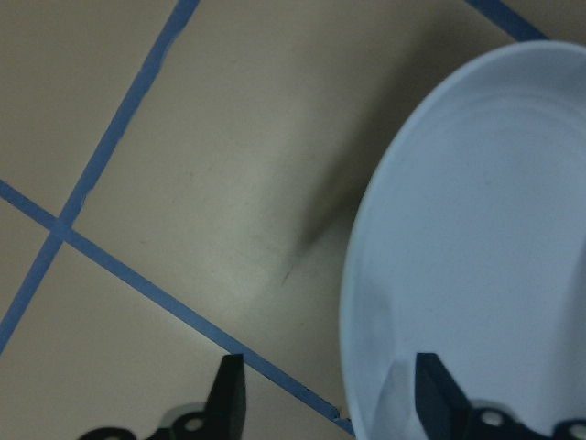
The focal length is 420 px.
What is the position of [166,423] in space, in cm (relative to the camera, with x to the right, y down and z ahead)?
(-8.6, 13.3, 28.1)

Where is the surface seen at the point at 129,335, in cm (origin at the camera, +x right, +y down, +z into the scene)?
(-10.6, 7.2, 27.0)

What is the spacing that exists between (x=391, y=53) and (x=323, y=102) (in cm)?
4.3

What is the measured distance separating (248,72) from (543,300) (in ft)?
0.652

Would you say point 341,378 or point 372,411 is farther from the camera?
point 341,378

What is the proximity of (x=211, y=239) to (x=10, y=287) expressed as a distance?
0.450ft

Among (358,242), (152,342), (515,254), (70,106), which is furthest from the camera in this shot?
(152,342)

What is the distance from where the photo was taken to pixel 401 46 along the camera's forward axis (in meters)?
0.221

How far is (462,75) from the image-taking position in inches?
6.97

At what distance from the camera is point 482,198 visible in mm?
215

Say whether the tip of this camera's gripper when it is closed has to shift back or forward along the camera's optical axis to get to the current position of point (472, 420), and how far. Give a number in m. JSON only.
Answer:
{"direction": "back", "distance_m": 0.052}

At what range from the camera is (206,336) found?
0.868 ft

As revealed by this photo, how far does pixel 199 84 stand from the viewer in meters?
0.234

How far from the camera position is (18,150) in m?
0.250

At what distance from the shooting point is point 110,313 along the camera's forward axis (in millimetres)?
268

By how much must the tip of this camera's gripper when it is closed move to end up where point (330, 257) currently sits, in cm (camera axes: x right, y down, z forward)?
(0.8, -3.7, 8.8)

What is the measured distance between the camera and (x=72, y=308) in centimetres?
27.0

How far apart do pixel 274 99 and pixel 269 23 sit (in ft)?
0.127

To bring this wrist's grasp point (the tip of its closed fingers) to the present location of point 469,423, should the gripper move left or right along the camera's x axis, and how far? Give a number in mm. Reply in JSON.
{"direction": "right", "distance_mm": 32}

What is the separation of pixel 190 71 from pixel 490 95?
153 millimetres

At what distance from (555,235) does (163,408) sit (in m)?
0.257

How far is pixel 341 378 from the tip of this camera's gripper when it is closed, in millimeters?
111

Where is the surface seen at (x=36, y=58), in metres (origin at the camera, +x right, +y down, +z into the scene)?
(-0.146, -0.092, 0.238)

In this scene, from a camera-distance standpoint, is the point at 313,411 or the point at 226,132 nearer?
the point at 226,132

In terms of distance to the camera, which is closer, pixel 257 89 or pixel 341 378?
pixel 257 89

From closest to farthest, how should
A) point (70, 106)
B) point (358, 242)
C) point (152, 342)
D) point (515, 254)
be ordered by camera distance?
point (358, 242)
point (515, 254)
point (70, 106)
point (152, 342)

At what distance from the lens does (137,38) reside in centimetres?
23.1
